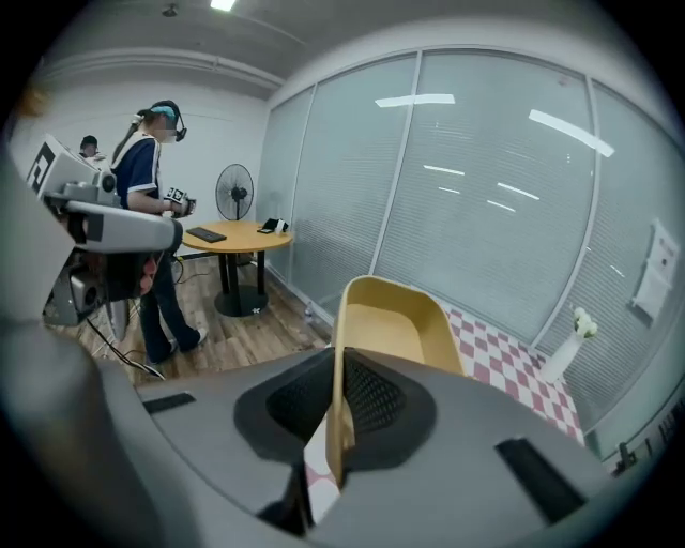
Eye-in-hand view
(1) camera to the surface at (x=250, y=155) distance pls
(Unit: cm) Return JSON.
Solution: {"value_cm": 187.4}
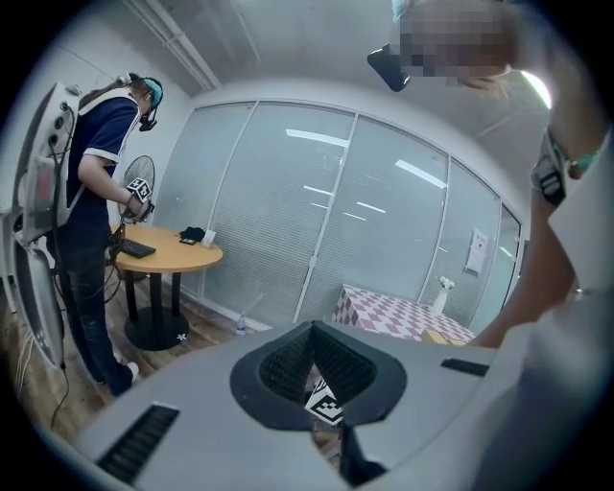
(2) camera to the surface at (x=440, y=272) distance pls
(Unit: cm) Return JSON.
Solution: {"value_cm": 111.2}
